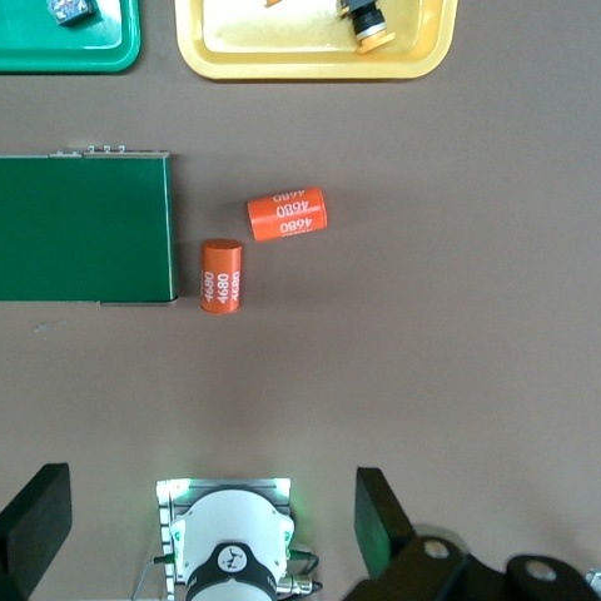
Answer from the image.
does the gripper's pointing line pass within 2 centimetres of the orange cylinder @ [219, 291]
Yes or no?
No.
How far ahead, along the approach direction, is the orange cylinder @ [219, 291] from the gripper fingers? Round it. Spell it out.
Thirty-nine centimetres.
